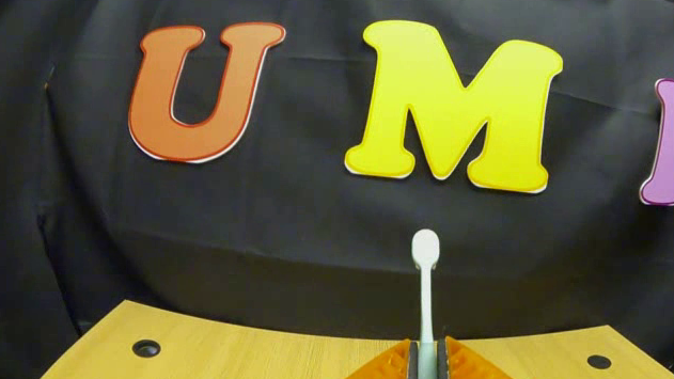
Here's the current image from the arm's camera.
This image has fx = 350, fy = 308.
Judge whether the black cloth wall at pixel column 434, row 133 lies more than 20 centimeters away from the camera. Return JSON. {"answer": true}
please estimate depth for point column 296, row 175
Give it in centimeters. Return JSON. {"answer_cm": 53.5}
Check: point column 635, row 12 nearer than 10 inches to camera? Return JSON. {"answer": false}
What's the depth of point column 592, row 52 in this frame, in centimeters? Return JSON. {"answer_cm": 44.8}
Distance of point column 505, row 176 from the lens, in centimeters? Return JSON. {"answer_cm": 49.2}
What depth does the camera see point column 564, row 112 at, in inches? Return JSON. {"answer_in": 18.6}
